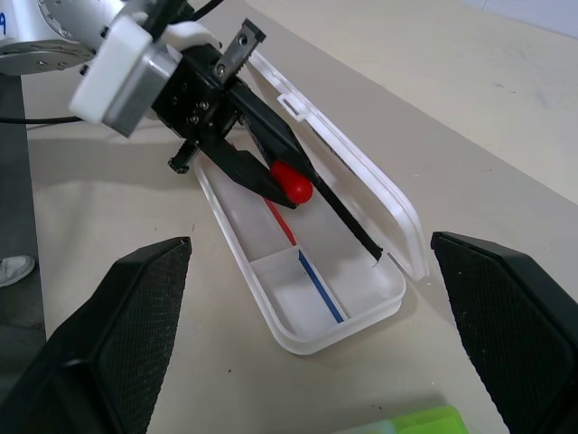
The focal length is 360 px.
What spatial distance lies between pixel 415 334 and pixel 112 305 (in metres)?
0.180

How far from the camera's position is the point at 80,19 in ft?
0.641

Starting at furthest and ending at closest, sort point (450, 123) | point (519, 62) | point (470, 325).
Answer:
1. point (519, 62)
2. point (450, 123)
3. point (470, 325)

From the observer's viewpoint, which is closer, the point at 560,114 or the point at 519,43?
the point at 560,114

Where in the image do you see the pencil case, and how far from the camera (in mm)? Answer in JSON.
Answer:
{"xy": [298, 325], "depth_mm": 204}

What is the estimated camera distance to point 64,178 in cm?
29.0

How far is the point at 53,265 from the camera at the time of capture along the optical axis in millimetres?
232

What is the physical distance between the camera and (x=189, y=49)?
195 mm

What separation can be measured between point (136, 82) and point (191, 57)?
0.054 metres

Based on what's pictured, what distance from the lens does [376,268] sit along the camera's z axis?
231 millimetres

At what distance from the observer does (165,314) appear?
3.22 inches

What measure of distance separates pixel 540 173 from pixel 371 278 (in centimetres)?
20.0

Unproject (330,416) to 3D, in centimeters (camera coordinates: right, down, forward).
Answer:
(2.3, 9.8, 17.3)

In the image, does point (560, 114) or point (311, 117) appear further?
point (560, 114)

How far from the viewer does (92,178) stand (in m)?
0.290

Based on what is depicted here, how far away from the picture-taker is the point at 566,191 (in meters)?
0.289

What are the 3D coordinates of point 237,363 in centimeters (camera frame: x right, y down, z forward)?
(-2.5, 7.8, 18.9)

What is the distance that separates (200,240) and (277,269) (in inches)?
2.34
